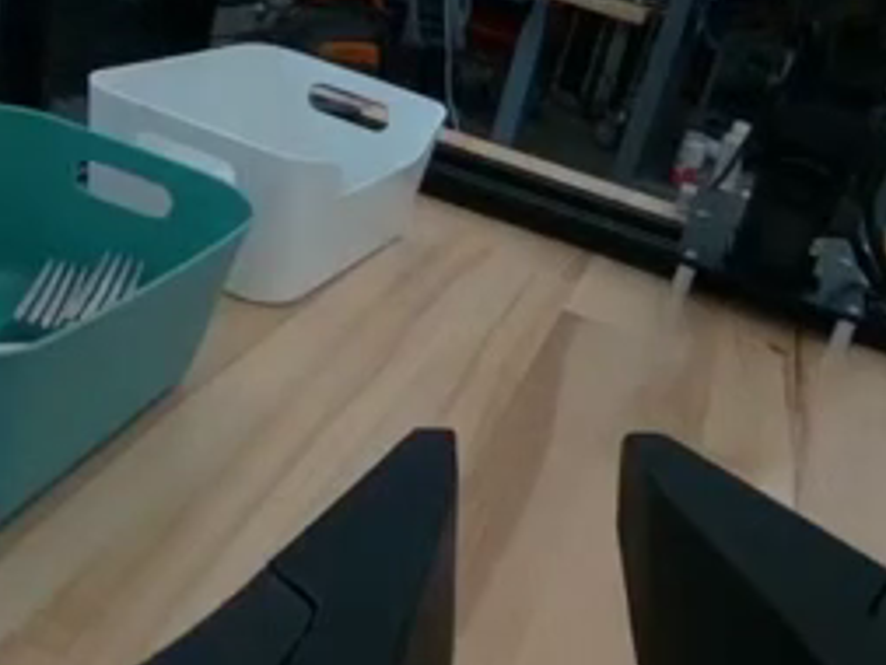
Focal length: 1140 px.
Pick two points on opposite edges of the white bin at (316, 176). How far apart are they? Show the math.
True span ≈ 18.8 cm
Edge pixels: (91, 111), (404, 222)
Span in pixels = sqrt((404 - 91)^2 + (222 - 111)^2) = 332 px
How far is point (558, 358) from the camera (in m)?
0.601
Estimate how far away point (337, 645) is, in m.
0.065
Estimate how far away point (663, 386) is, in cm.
60.1
